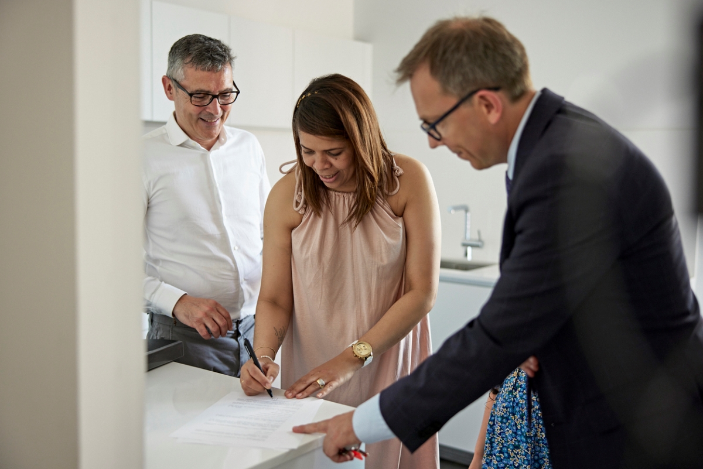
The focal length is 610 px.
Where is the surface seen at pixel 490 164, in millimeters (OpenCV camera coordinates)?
(229, -116, 1004)

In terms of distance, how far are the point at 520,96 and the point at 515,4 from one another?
106 inches

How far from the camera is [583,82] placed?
123 inches

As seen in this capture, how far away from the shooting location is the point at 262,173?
82.5 inches

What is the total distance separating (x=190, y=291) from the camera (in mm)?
1833

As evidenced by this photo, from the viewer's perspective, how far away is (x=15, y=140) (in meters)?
0.59

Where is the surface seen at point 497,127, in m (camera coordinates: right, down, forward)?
(0.23, -0.17, 0.96)

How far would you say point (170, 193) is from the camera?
1.80 metres

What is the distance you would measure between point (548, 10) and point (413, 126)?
1.01 m

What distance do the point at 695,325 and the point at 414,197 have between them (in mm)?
737

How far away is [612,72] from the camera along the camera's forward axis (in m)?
3.04

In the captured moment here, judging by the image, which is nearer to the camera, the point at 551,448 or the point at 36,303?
the point at 36,303

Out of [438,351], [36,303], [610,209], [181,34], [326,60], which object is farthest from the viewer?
[326,60]

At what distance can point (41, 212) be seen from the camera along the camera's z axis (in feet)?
1.89

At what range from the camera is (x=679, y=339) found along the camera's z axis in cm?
91

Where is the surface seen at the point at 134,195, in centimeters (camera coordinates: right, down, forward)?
(-21, -4, 59)

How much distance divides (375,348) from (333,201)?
1.30 feet

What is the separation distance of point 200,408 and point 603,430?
0.75 m

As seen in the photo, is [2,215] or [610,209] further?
[610,209]

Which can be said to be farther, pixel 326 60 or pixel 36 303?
pixel 326 60

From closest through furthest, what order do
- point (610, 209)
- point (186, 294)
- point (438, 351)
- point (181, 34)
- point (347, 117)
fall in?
point (610, 209) < point (438, 351) < point (347, 117) < point (186, 294) < point (181, 34)

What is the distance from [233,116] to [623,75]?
6.40 feet

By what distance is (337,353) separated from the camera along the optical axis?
1546 millimetres
